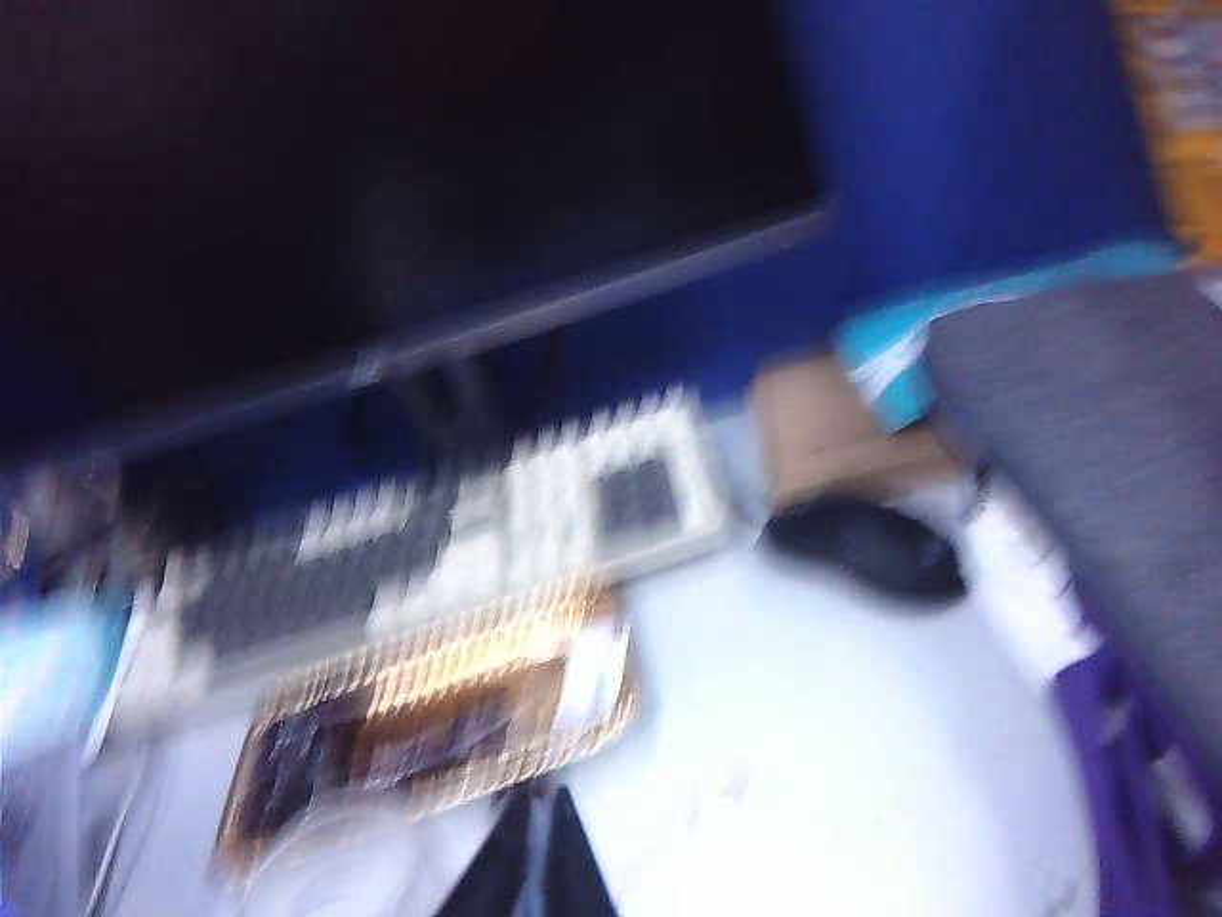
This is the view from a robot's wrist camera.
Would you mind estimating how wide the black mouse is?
4.7 centimeters
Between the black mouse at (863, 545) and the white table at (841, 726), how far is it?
10.2 centimeters
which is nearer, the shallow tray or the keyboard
The shallow tray
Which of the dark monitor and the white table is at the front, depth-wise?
The white table
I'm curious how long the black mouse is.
11.4 centimeters
